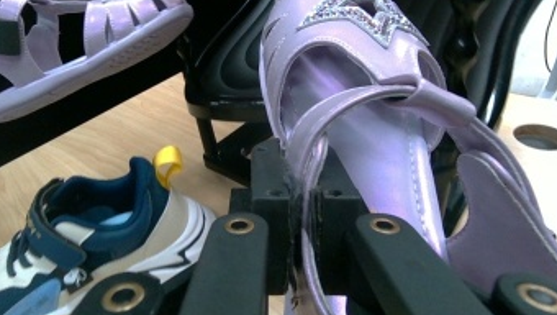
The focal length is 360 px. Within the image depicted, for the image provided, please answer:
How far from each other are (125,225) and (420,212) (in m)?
0.211

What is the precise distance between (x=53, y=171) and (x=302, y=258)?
1.568 ft

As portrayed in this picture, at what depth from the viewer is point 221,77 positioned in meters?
0.360

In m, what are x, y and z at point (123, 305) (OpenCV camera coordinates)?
(-0.024, 0.023, 0.054)

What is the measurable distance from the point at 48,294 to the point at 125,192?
0.091 m

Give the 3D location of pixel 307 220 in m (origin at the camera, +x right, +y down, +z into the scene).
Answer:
(0.007, 0.015, 0.087)

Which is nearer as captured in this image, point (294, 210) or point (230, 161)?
point (294, 210)

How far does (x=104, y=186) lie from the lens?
29.4 centimetres

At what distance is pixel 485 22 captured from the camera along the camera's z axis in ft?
0.875

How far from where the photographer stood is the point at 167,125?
1.674 ft

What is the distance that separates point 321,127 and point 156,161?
0.200 m

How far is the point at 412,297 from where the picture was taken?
5.4 cm

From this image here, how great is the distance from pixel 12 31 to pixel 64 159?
284 mm

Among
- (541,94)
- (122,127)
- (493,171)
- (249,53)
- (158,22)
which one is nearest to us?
(493,171)

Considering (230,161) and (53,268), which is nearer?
(53,268)

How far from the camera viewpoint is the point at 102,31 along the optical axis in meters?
0.238

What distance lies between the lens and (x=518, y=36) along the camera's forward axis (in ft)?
0.831

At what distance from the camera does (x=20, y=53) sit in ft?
0.769

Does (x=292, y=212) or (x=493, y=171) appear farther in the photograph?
(x=493, y=171)

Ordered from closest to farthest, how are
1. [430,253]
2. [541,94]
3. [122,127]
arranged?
[430,253], [122,127], [541,94]

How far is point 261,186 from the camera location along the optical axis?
8.5 cm

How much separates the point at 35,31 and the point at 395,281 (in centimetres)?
31.2

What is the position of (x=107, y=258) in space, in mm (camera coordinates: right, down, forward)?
(-126, 74, 258)
